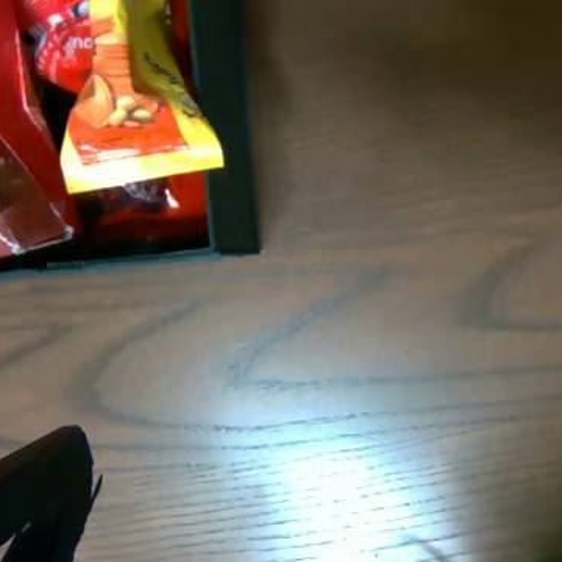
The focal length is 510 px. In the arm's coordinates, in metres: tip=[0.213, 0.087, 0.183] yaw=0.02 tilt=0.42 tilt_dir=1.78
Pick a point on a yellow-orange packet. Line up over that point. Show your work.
Yellow-orange packet: pixel (138, 138)
Where the gripper would land: (359, 335)
Error right in the image ≈ -0.082 m
Error up in the image ≈ 0.087 m
Image right, in the arm's axes = (cos(yaw), sin(yaw)) = (cos(0.02), sin(0.02)) = (1.000, 0.020)
Image up, in the arm's axes = (-sin(yaw), cos(yaw)) = (-0.020, 1.000)
Move = error right · image right + error up · image up = -0.082 · (1.000, 0.020) + 0.087 · (-0.020, 1.000) = (-0.084, 0.085) m
Target = tip + move = (0.213, 0.087) + (-0.084, 0.085) = (0.129, 0.172) m
Length of the move = √((-0.084)² + 0.085²) = 0.120 m
Lined up already (within 0.02 m)? 0.120 ≥ 0.02, so no
